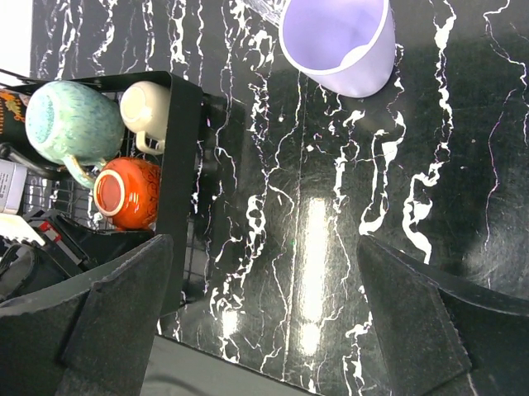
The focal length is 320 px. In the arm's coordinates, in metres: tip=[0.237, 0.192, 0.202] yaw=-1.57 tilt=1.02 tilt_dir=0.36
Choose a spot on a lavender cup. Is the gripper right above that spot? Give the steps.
Lavender cup: at (335, 37)
Where the gripper would land: (366, 230)
Error right in the picture ≈ -0.010 m
Error up in the picture ≈ 0.172 m
Picture right, in the arm's axes = (cos(yaw), sin(yaw)) = (cos(-1.57), sin(-1.57)) = (0.001, -1.000)
Picture up, in the arm's axes = (-sin(yaw), cos(yaw)) = (1.000, 0.001)
Move = error right × picture right + error up × picture up = -0.010 × (0.001, -1.000) + 0.172 × (1.000, 0.001) = (0.172, 0.010) m
New position = tip + move = (0.237, 0.192) + (0.172, 0.010) = (0.409, 0.202) m
Length of the move = √(0.172² + 0.010²) = 0.172 m
Lined up (within 0.02 m)? 0.172 ≥ 0.02, so no
